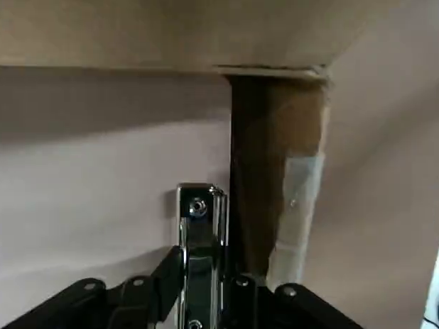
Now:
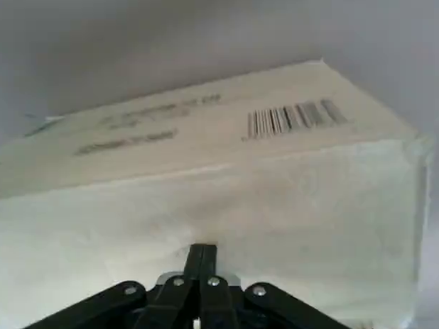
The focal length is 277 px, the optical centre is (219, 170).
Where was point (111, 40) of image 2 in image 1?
out of view
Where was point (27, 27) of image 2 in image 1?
out of view
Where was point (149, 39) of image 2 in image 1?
out of view
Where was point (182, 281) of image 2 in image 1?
on the gripper
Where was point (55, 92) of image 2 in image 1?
out of view
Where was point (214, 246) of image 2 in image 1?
on the gripper
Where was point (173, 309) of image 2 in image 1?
on the gripper
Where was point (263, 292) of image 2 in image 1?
on the gripper
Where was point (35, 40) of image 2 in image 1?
out of view
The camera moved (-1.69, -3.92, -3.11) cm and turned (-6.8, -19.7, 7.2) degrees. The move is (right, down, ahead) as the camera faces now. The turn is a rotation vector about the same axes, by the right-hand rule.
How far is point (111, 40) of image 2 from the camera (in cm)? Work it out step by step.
In image 1: out of view, so can't triangulate
Depth by eye ≈ 29.1 cm
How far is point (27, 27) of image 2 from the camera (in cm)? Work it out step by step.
In image 1: out of view, so can't triangulate
Depth by eye ≈ 29.2 cm
